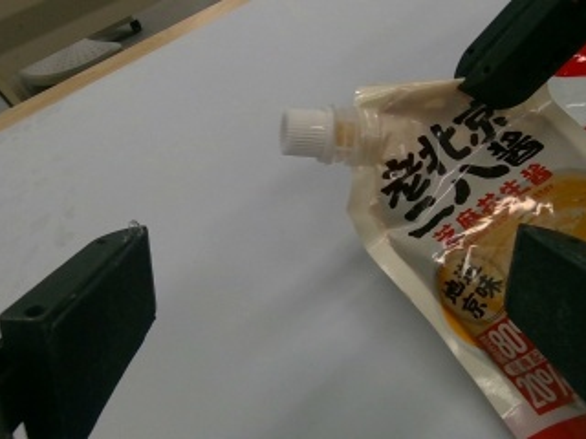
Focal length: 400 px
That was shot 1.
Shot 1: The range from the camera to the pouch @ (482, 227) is 15.9 centimeters.
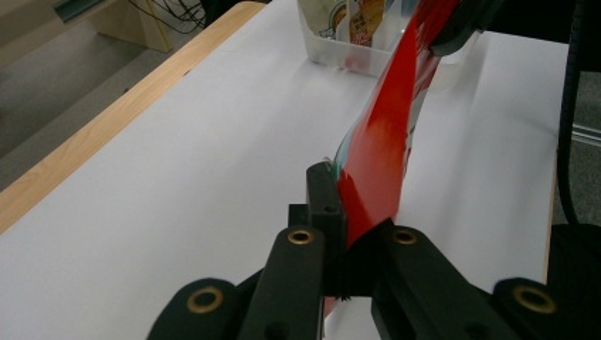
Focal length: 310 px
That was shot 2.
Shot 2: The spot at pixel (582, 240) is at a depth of 37.1 centimeters.
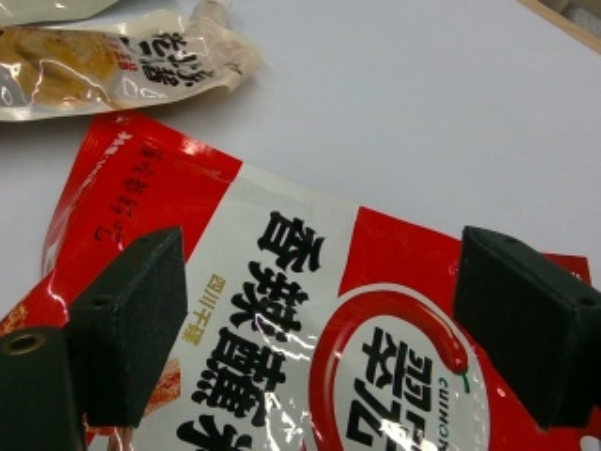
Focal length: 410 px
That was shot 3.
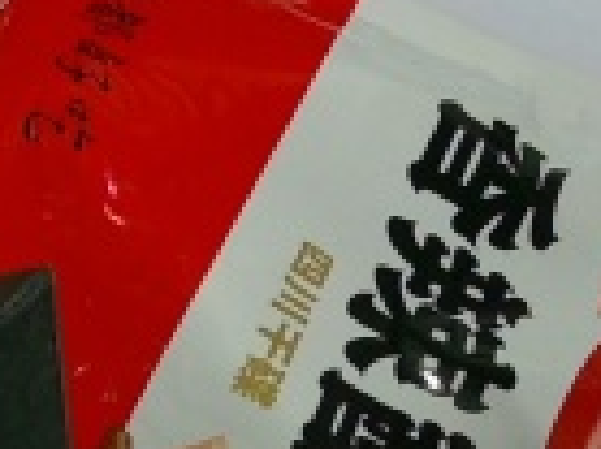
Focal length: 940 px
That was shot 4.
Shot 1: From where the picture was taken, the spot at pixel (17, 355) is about 6.1 centimeters away.
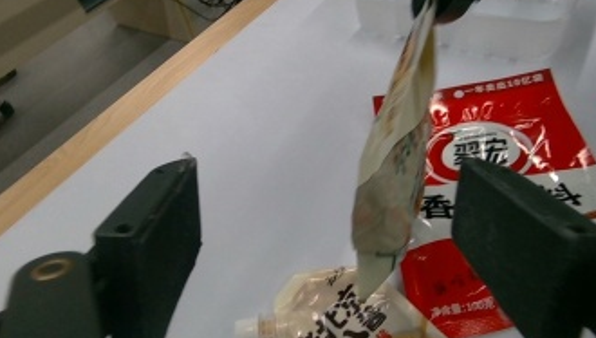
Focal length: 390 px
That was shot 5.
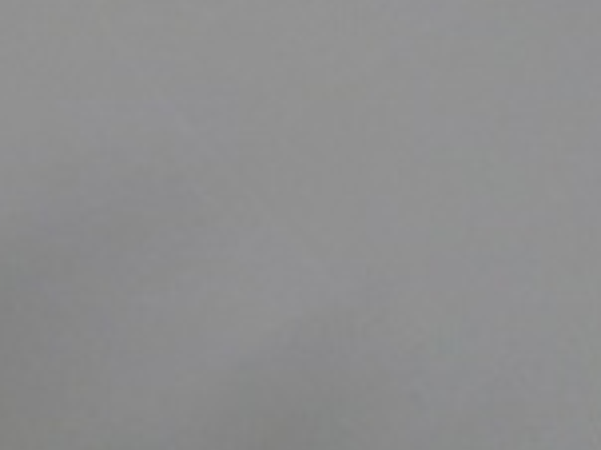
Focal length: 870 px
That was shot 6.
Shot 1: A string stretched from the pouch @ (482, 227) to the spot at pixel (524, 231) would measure 7.7 centimeters.
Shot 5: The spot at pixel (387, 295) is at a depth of 25.6 centimeters.
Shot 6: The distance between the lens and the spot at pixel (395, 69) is 24.8 centimeters.
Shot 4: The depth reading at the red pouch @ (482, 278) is 14.5 centimeters.
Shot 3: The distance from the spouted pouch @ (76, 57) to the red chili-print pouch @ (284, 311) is 14.3 centimeters.
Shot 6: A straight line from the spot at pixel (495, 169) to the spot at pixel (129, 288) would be 9.6 centimeters long.
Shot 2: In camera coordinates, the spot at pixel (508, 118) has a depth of 37.0 centimeters.
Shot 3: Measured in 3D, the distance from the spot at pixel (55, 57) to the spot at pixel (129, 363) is 16.2 centimeters.
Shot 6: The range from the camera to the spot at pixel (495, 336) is 19.3 centimeters.
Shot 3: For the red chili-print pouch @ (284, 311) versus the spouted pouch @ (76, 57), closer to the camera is the red chili-print pouch.
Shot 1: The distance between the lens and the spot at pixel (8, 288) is 22.7 centimeters.
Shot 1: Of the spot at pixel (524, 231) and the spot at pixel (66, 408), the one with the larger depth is the spot at pixel (524, 231).
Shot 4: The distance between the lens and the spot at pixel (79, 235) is 12.4 centimeters.
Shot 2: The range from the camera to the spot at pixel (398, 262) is 6.7 centimeters.
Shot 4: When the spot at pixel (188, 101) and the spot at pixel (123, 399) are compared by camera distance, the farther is the spot at pixel (188, 101).
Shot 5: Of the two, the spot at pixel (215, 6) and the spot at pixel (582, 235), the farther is the spot at pixel (215, 6).
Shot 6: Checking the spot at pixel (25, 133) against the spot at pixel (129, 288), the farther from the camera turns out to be the spot at pixel (25, 133).
